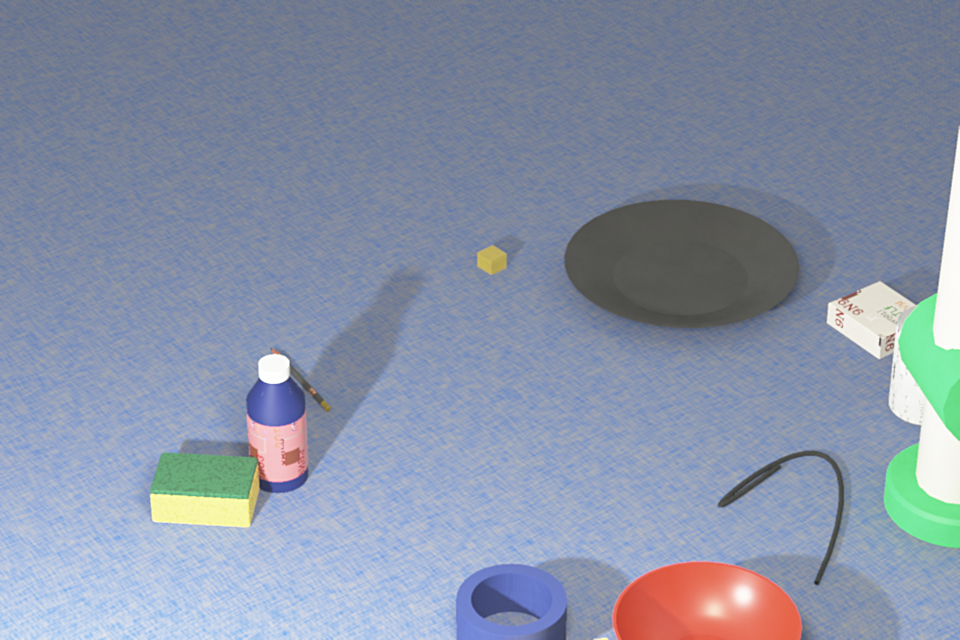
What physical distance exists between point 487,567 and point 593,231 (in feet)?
2.113

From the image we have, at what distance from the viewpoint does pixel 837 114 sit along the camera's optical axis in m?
3.395

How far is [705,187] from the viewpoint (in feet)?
10.673

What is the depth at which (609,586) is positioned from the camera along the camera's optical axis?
265.1 cm

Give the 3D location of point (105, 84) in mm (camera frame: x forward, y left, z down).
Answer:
(3454, 469, -295)

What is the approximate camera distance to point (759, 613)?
2.581 meters

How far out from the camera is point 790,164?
329.7 cm

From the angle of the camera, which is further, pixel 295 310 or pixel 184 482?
pixel 295 310

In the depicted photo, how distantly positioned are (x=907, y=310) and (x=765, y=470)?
22.8cm

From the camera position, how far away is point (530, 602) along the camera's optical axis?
102.63 inches

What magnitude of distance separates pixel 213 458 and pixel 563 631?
1.382 ft

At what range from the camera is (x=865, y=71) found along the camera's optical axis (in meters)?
3.484

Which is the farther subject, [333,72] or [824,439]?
[333,72]

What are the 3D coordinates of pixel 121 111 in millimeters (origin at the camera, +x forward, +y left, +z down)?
(3398, 442, -257)

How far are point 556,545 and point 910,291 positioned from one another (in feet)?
1.981

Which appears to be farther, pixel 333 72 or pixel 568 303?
pixel 333 72

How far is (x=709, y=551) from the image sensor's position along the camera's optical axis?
2.695m

